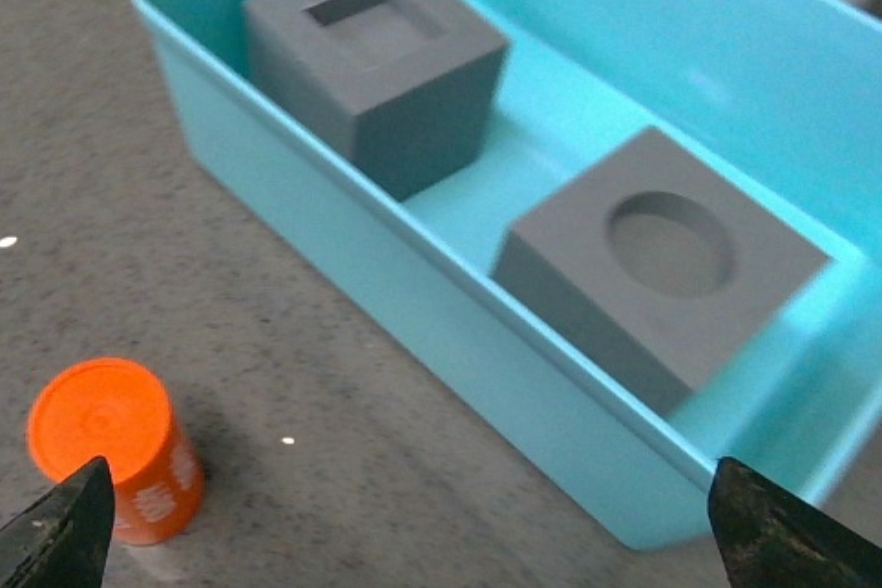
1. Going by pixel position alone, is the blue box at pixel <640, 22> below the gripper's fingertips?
No.
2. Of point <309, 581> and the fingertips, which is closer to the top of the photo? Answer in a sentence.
The fingertips are nearer the top of the photo than point <309, 581>.
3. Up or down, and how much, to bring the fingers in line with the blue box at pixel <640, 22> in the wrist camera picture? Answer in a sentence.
Viewed through the wrist-mounted camera, the blue box at pixel <640, 22> is displaced vertically from the gripper's boresight by 0.4 inches up.
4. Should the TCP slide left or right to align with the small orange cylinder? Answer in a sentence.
In the photo, the small orange cylinder is found to the left of the gripper.
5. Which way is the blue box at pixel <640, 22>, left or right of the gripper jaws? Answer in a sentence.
For alignment with the blue box at pixel <640, 22>, the direction of travel is right.
